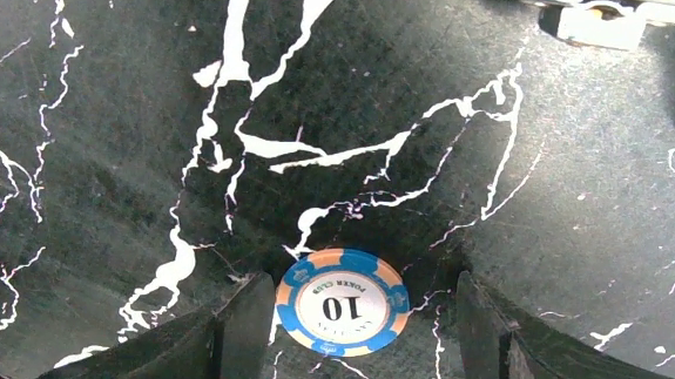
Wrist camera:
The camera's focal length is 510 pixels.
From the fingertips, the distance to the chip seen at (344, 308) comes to 0.01 metres.
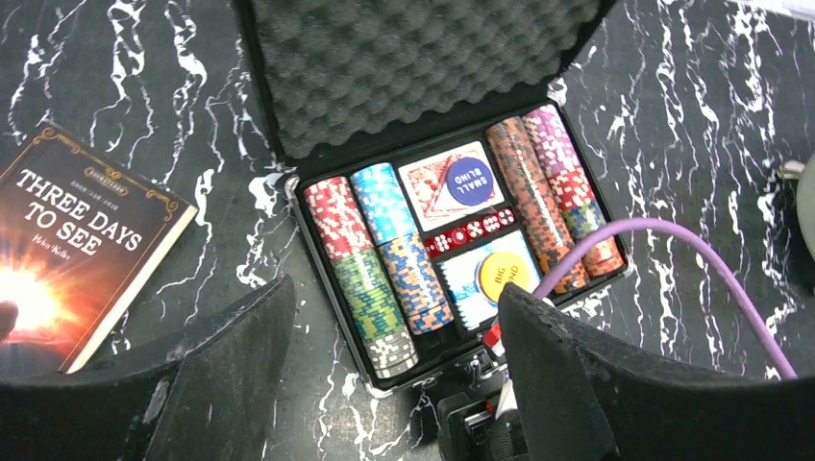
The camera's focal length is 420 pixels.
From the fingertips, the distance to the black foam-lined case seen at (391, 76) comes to 0.22 metres.
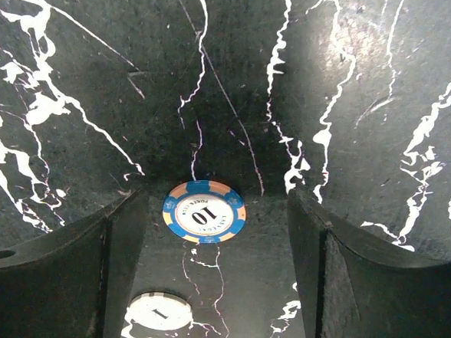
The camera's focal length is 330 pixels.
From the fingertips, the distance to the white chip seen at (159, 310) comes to 0.11 metres.
